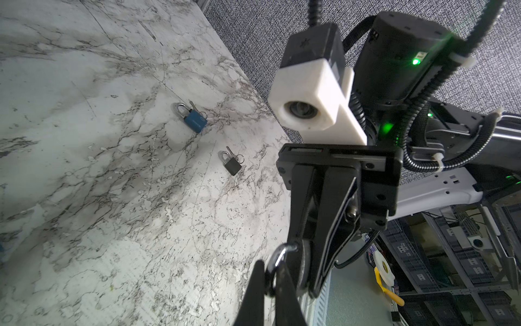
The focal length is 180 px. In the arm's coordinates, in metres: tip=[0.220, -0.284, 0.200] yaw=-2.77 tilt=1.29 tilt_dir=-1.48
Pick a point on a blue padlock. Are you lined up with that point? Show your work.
Blue padlock: at (194, 119)
Spot straight below the gripper: (266, 272)
Error right in the picture ≈ -0.025 m
Error up in the picture ≈ 0.276 m
Picture right, in the arm's axes = (cos(yaw), sin(yaw)) = (cos(-2.77), sin(-2.77)) = (-0.932, -0.363)
Picture up, in the arm's axes = (-sin(yaw), cos(yaw)) = (0.363, -0.932)
Move = error right × picture right + error up × picture up = -0.025 × (-0.932, -0.363) + 0.276 × (0.363, -0.932) = (0.123, -0.248) m
New position = tip + move = (0.220, -0.284) + (0.123, -0.248) = (0.343, -0.532) m
Distance to move = √(0.123² + (-0.248)²) = 0.277 m
Lined up (within 0.02 m)? 0.277 ≥ 0.02, so no
